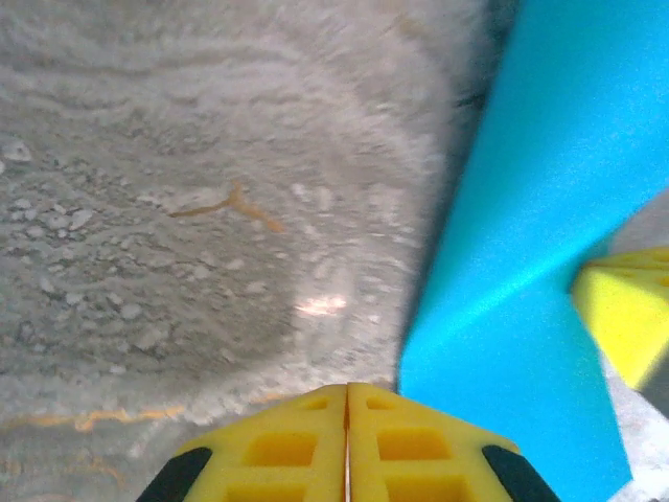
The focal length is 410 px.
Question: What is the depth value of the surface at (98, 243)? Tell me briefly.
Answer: About 6.9 cm.

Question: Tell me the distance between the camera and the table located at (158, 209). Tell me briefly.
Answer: The depth is 7.2 cm.

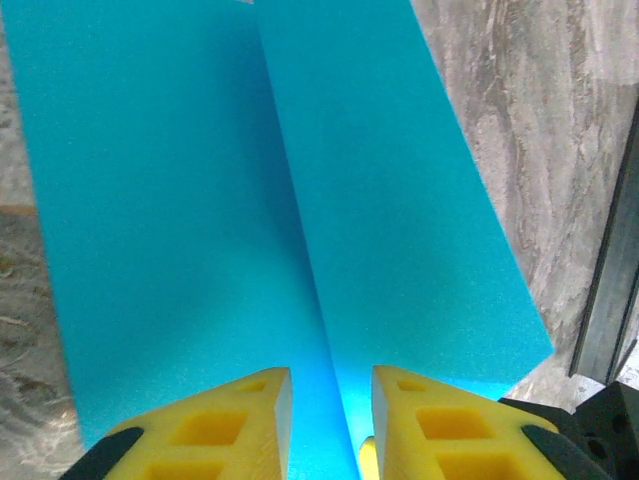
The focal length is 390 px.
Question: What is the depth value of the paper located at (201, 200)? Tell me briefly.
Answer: About 9.2 cm.

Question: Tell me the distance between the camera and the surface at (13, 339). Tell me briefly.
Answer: The depth is 7.6 cm.

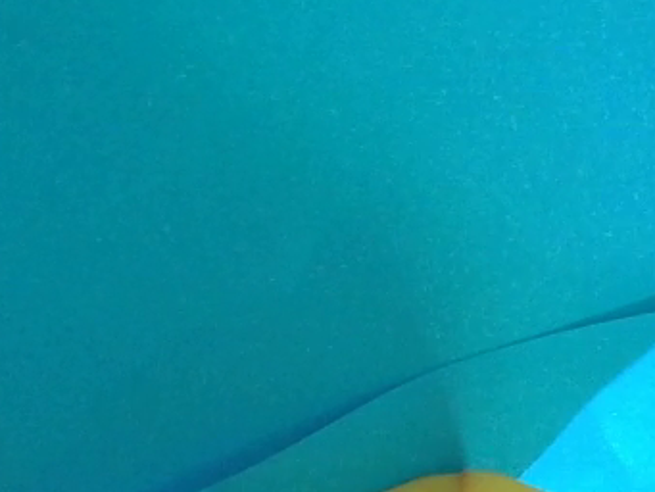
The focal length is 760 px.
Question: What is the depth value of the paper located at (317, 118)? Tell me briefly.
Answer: About 7.1 cm.

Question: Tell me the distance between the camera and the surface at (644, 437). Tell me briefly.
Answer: The depth is 11.2 cm.

